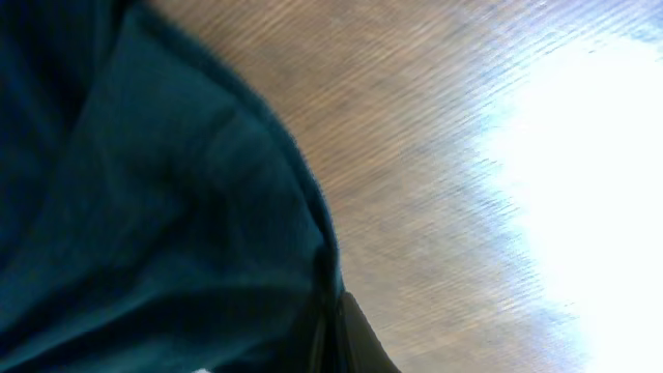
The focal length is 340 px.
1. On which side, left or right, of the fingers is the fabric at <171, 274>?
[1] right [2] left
[2] left
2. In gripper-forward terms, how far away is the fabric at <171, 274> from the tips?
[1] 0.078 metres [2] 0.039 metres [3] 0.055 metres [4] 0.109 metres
[2] 0.039 metres
